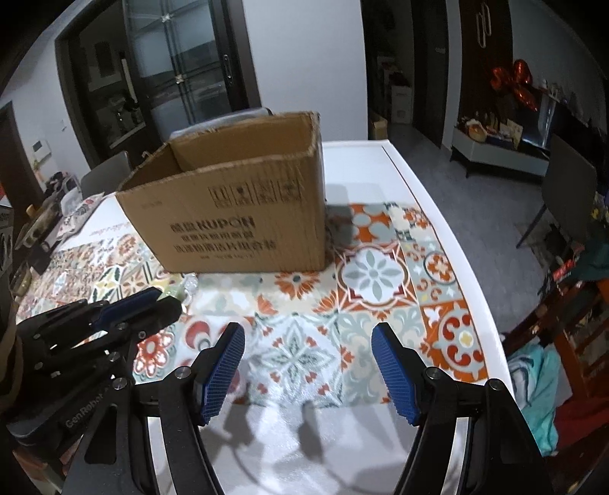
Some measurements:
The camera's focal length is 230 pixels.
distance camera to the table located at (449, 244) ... 284 millimetres
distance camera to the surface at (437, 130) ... 2132 millimetres
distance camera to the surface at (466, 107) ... 1497 millimetres
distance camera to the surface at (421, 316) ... 227 millimetres
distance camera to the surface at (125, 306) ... 116 millimetres
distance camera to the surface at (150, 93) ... 987 millimetres
